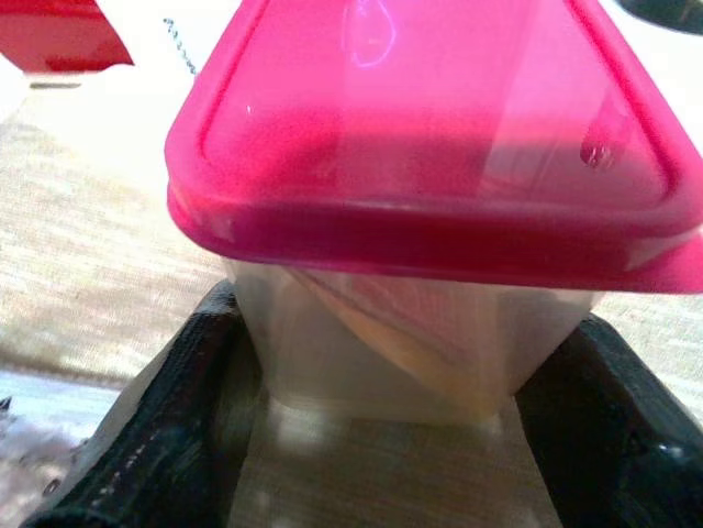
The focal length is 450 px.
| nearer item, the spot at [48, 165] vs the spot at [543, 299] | the spot at [543, 299] |
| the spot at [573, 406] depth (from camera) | 3 inches |
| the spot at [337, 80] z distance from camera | 3 inches |
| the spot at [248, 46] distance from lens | 3 inches |
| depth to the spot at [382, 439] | 3 inches |
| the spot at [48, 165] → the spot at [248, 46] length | 4 inches |
